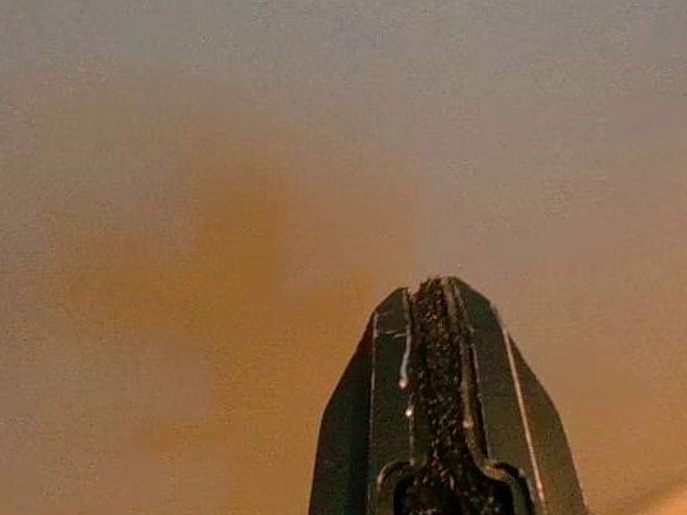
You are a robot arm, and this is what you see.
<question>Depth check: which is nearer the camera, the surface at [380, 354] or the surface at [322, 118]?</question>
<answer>the surface at [380, 354]</answer>
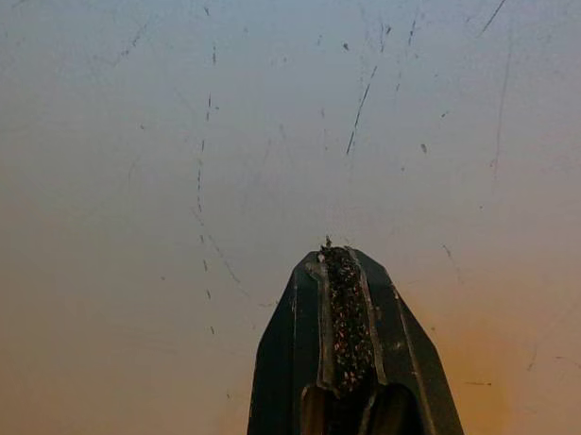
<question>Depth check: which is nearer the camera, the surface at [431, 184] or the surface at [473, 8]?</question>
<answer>the surface at [473, 8]</answer>
